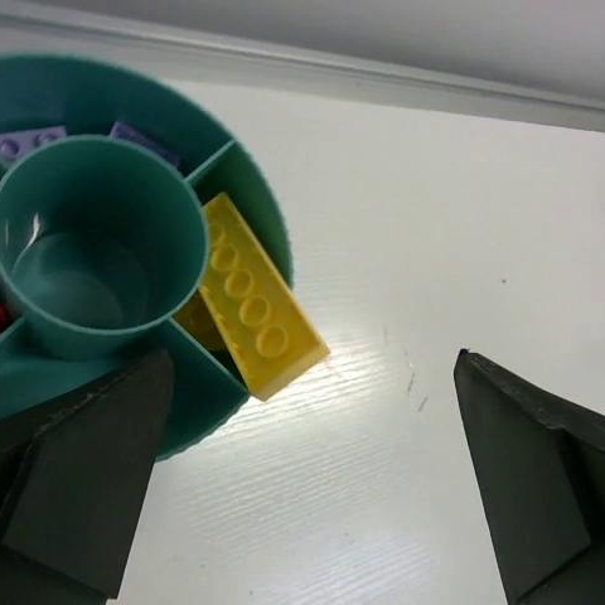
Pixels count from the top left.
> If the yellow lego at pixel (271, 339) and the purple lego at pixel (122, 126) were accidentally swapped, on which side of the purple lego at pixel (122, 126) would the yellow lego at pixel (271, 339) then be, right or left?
Left
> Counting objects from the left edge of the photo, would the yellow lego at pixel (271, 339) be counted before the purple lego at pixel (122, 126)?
No
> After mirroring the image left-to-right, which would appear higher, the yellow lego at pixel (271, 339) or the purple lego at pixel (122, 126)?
The purple lego
